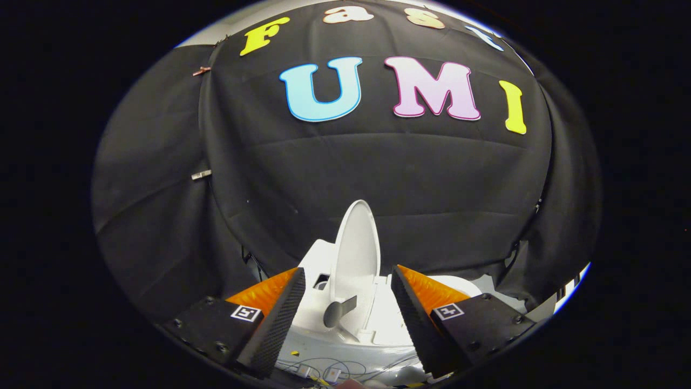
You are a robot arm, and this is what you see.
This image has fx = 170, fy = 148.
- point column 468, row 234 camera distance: 75 centimetres.
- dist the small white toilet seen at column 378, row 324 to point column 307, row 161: 79 centimetres.
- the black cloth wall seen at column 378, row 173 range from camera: 71 centimetres.
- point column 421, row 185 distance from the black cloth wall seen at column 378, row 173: 20 centimetres.
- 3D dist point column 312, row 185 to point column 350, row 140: 30 centimetres.
